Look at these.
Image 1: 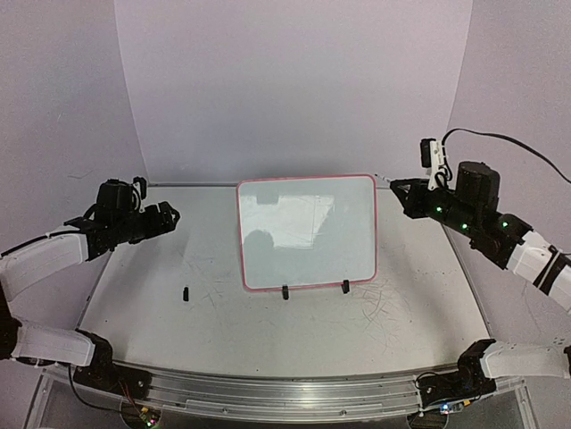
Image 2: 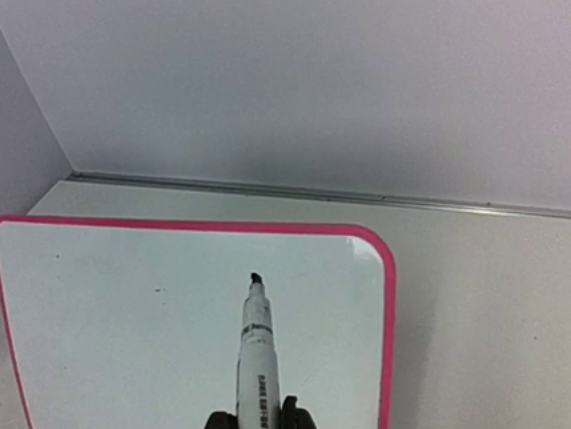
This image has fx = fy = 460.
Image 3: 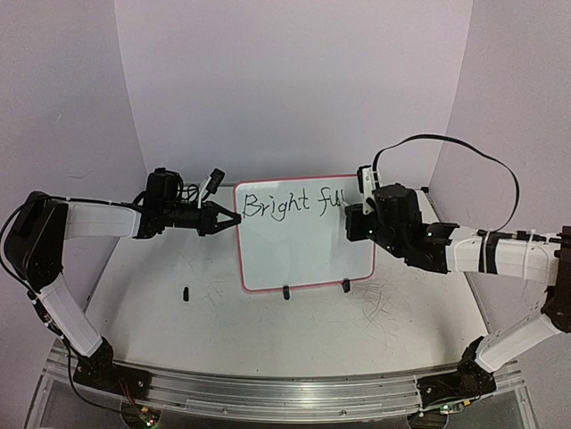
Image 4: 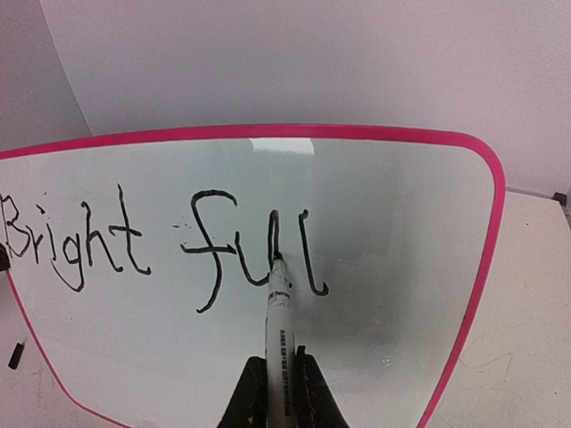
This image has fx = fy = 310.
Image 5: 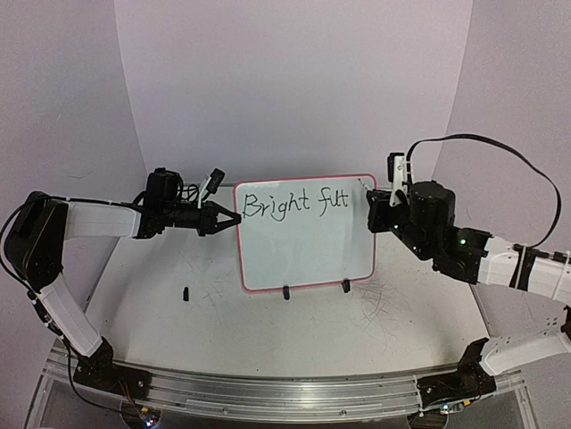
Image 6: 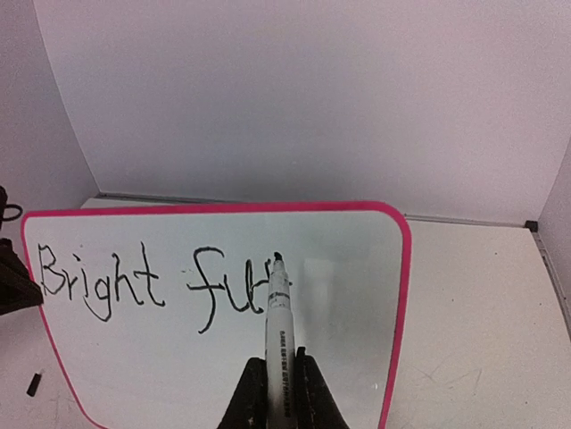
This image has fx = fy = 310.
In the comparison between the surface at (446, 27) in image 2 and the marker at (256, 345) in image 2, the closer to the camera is the marker at (256, 345) in image 2.
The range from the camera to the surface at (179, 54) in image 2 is 63 cm.
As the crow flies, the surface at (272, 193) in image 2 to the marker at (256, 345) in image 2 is 61 cm.
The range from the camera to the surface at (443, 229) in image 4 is 12 cm.
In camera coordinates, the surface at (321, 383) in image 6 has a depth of 7 cm.
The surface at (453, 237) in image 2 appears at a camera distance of 55 cm.
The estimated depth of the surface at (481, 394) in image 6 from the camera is 28 cm.
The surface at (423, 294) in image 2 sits 50 cm from the camera.
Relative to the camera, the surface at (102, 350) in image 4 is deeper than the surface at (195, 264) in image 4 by 5 cm.
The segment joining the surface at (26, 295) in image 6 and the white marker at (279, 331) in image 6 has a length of 30 cm.
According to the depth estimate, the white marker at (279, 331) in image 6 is 10 cm from the camera.
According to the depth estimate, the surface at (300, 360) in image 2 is 26 cm from the camera.
